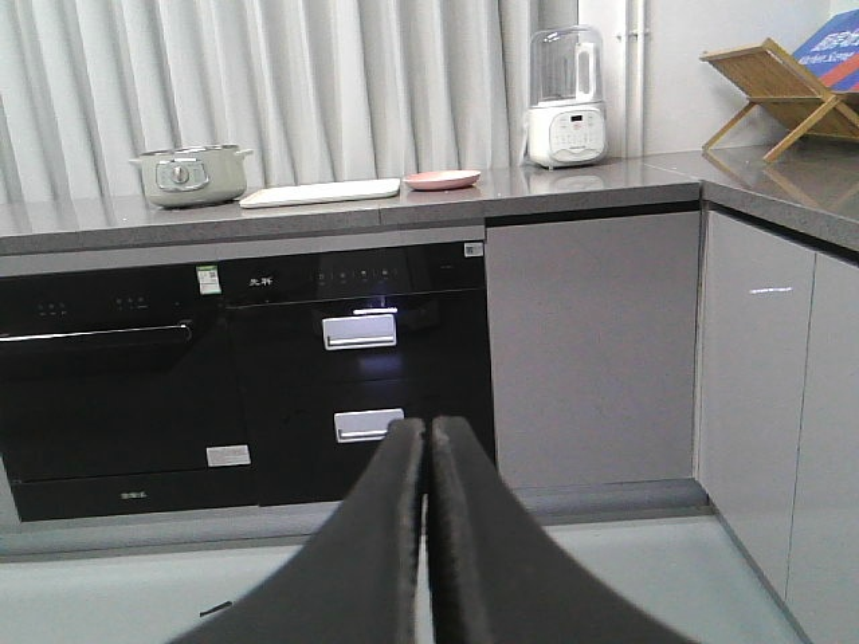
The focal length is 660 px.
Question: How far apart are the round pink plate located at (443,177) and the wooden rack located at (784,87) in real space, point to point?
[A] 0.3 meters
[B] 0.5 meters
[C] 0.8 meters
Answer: C

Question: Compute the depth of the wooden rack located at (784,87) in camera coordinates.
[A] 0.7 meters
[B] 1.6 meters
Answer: B

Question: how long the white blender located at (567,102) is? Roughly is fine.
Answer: 0.4 meters.

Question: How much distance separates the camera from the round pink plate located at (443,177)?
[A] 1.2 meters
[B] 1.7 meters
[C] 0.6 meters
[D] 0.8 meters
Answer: B

